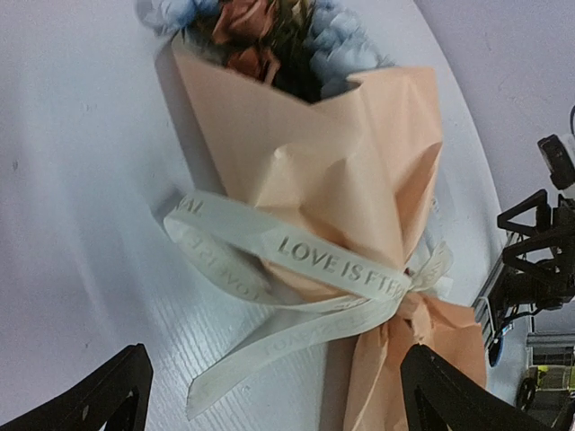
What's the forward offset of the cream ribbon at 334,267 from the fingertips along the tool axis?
3.4 inches

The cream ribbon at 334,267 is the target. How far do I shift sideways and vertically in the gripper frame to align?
1.3 inches right, 0.9 inches down

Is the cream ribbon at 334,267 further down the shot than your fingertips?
no

